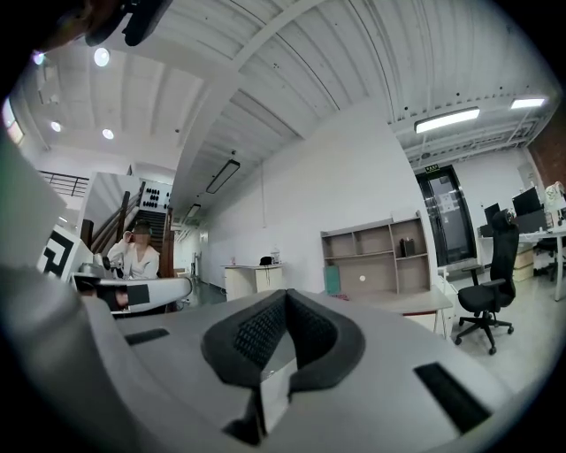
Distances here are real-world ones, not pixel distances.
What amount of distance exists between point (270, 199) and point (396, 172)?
165.0 centimetres

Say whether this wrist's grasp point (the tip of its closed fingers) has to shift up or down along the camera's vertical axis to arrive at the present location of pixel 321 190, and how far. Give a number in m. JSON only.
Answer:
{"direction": "up", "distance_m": 0.446}

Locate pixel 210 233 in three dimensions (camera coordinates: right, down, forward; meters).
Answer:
(-2.330, 0.244, 3.754)

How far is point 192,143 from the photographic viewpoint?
140.8 centimetres

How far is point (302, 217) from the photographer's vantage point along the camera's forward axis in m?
1.601

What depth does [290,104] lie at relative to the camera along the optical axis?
1.350 meters

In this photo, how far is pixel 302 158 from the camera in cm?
170.1

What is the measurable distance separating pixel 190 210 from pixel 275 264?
10.893 ft

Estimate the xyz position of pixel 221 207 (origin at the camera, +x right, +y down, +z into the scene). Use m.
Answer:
(-1.731, -0.473, 3.347)

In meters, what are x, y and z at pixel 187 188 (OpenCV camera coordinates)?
(-2.431, -0.889, 2.775)

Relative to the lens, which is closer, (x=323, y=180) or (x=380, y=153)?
(x=380, y=153)

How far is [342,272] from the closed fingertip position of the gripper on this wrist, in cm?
129.6

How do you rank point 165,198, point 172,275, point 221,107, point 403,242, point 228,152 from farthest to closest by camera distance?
point 165,198, point 228,152, point 172,275, point 221,107, point 403,242

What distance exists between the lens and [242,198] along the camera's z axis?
261.9cm

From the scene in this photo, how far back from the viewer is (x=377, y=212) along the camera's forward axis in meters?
1.062

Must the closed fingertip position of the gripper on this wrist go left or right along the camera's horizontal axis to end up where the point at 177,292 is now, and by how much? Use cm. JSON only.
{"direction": "left", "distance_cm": 11.3}

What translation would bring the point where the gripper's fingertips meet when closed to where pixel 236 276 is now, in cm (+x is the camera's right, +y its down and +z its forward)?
(-64.7, 62.3, 152.8)

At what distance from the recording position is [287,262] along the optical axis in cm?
167.7

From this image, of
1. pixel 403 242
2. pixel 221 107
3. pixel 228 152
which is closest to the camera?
pixel 403 242

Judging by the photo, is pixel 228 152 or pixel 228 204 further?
pixel 228 204

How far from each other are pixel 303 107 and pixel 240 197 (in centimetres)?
200.9

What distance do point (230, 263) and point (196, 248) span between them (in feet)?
7.634

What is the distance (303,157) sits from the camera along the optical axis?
5.566 feet

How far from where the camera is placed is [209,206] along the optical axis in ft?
12.736

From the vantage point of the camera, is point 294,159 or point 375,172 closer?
point 375,172

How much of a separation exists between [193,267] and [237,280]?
3.265m

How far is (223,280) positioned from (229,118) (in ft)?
10.496
